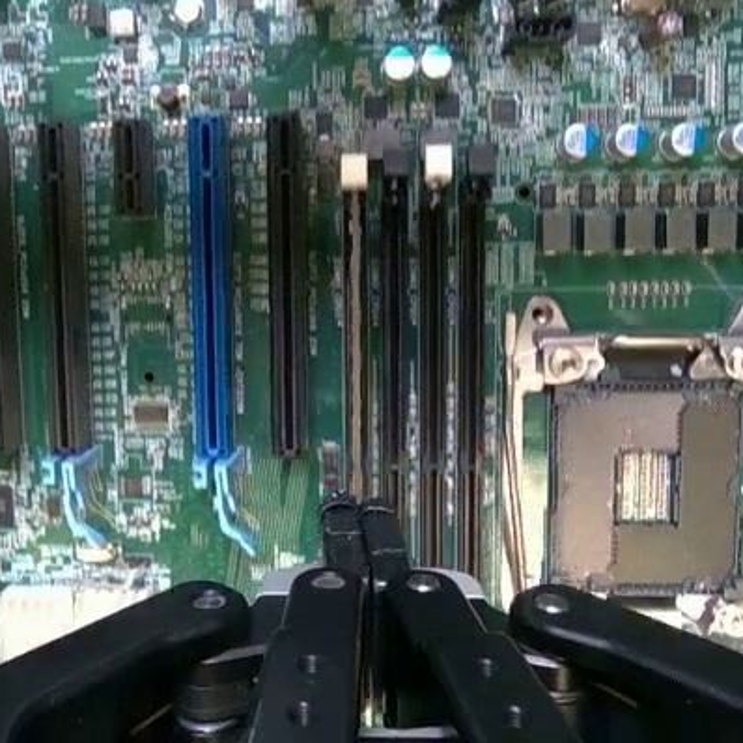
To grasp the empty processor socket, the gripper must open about 5 centimeters.
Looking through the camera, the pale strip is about 20 centimeters away.
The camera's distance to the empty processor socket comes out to 20 centimeters.
